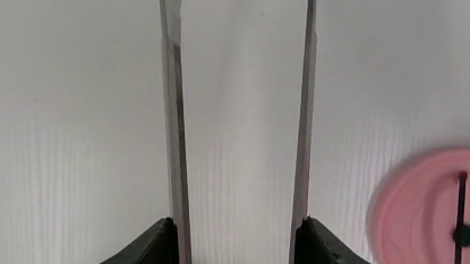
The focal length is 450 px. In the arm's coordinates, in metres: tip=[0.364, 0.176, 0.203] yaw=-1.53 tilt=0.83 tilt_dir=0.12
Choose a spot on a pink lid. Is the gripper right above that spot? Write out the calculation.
Pink lid: at (412, 221)
Going straight down, the gripper lands at: (260, 181)
Gap right in the image ≈ 0.109 m
Gap up in the image ≈ -0.025 m
Image right, in the arm's axes = (cos(yaw), sin(yaw)) = (cos(-1.53), sin(-1.53)) = (0.041, -0.999)
Image up, in the arm's axes = (-sin(yaw), cos(yaw)) = (0.999, 0.041)
Move = gap right · image right + gap up · image up = 0.109 · (0.041, -0.999) + (-0.025) · (0.999, 0.041) = (-0.021, -0.110) m
New position = tip + move = (0.364, 0.176) + (-0.021, -0.110) = (0.343, 0.066) m
Length of the move = √((-0.021)² + (-0.110)²) = 0.112 m
Lined up (within 0.02 m)? 0.112 ≥ 0.02, so no
